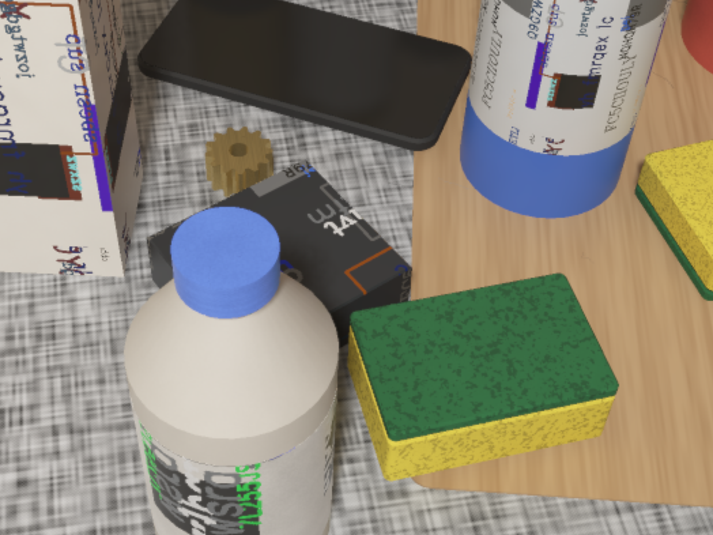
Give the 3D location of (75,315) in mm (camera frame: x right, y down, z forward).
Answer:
(-118, 20, 507)

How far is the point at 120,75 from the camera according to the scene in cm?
49.2

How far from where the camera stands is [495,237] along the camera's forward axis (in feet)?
1.782

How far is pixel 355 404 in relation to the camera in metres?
0.484

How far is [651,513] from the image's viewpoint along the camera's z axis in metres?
0.459

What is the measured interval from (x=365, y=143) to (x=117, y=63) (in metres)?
0.140

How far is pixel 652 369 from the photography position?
50.0 cm

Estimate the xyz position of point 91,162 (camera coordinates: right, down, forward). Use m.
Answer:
(-0.103, -0.041, 0.467)

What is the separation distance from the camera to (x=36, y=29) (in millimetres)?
418

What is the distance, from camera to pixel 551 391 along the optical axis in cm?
44.8

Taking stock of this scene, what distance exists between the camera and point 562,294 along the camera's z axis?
47.8 cm

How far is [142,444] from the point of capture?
1.253 feet

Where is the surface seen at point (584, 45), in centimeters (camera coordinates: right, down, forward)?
(8.9, -8.6, 47.5)
